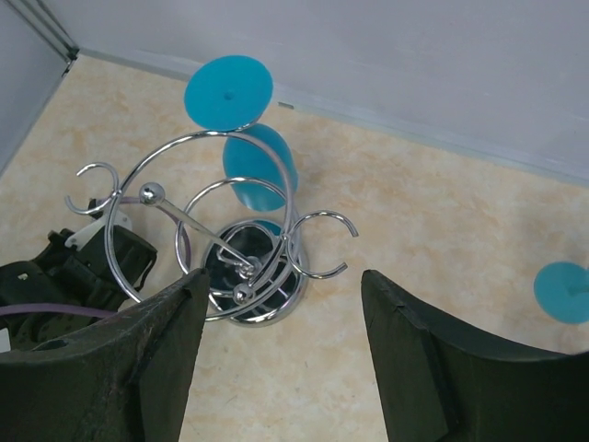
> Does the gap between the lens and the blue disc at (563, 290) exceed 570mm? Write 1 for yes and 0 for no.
0
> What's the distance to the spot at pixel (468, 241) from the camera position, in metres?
Maybe 0.469m.
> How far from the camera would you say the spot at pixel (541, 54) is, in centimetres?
Maybe 35.9cm.
